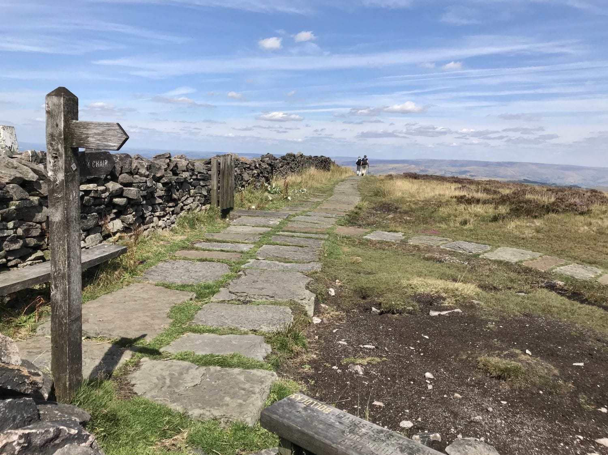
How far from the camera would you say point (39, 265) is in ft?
14.4

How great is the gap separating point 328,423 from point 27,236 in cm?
429

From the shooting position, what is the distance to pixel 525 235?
9.70 meters

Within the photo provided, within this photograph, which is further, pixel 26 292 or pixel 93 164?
pixel 26 292

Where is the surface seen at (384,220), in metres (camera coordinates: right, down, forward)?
(2.16, -0.18, 11.38)

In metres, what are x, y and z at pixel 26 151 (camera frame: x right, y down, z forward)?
(-3.49, -0.96, 5.32)

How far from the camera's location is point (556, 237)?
31.6 feet

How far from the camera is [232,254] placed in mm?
6945

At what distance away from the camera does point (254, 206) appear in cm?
1152

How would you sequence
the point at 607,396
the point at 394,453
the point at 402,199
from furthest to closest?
1. the point at 402,199
2. the point at 607,396
3. the point at 394,453

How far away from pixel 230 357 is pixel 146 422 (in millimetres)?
994

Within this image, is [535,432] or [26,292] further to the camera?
[26,292]

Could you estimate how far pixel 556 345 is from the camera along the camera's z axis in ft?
13.5

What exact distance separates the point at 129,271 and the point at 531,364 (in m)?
4.71

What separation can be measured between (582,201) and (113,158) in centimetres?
1487

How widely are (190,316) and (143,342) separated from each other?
700 mm

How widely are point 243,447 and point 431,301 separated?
11.0ft

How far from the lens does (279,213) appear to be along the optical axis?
11.0 metres

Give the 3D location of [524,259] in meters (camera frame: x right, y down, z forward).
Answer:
(3.97, 0.58, 7.62)

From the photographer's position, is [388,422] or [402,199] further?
[402,199]

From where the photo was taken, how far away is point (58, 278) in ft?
8.35

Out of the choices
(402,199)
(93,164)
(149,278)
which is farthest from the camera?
(402,199)

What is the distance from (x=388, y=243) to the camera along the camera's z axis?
8500 millimetres
